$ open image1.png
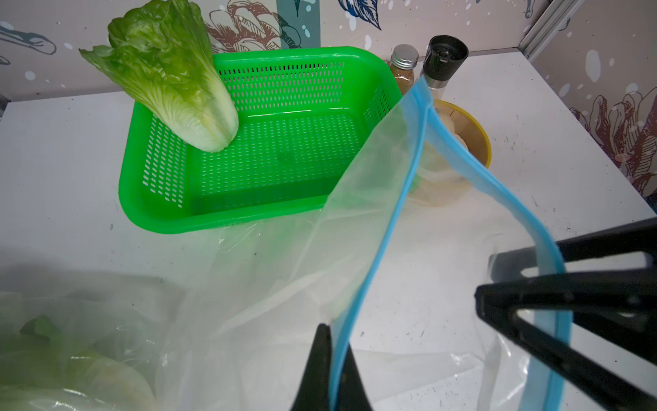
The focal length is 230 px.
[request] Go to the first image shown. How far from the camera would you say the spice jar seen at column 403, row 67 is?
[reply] Around 37.4 cm.
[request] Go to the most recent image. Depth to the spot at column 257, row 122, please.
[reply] Roughly 43.2 cm.
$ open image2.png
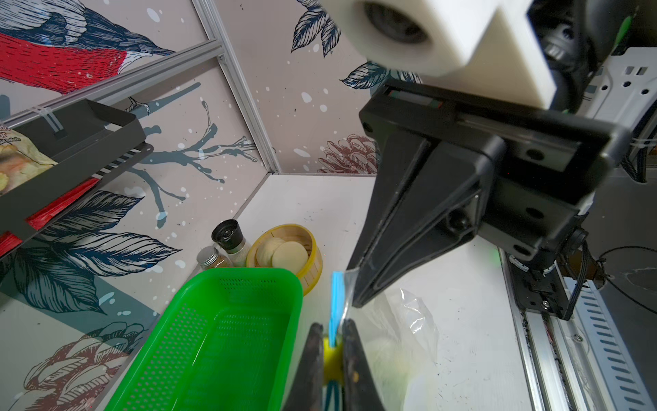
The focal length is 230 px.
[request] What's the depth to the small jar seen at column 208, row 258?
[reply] 49.0 cm, roughly.
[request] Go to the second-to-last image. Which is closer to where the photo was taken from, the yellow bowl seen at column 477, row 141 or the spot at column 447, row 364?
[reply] It's the spot at column 447, row 364.
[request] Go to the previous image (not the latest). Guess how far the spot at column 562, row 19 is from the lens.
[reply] 55.7 cm from the camera.
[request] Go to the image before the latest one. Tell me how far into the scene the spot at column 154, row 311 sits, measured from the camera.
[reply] Maybe 29.8 cm.
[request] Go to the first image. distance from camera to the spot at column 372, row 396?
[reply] It's about 27.8 cm away.
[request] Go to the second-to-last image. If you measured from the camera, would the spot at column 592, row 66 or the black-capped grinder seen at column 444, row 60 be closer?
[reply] Should be the black-capped grinder seen at column 444, row 60.
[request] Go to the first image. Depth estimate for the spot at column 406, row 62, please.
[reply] 37.1 cm.
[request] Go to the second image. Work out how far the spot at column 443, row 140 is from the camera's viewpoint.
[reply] 9.8 cm.
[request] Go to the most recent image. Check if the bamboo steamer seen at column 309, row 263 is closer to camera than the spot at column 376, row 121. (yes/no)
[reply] No.
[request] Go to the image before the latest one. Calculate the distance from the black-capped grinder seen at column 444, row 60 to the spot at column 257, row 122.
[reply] 32.6 cm
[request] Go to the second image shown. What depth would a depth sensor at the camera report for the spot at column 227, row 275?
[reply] The depth is 47.1 cm.
